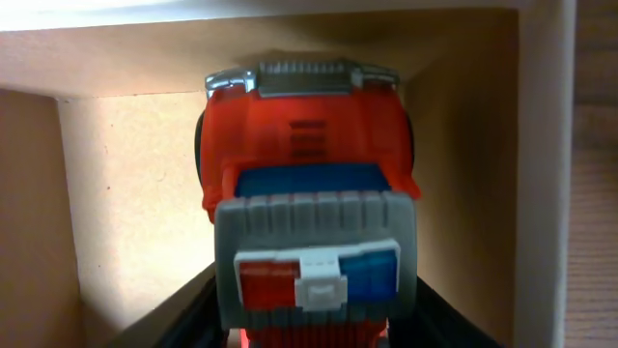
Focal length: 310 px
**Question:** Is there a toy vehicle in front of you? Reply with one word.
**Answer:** Yes

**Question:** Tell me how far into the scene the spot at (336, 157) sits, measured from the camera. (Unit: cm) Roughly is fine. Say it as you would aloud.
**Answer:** Seven centimetres

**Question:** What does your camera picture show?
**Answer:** A red toy vehicle with a grey roof and a red and blue light bar sits in an open box, seen from above.

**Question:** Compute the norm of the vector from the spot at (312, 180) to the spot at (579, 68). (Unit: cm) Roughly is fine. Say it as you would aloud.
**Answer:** Seventeen centimetres

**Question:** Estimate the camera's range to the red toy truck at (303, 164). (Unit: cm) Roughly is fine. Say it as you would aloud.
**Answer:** Seven centimetres

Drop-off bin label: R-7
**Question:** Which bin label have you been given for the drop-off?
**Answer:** The drop-off bin label is R-7.

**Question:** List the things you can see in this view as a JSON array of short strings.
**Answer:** ["red toy vehicle with a red and blue light bar", "open box", "wooden surface"]

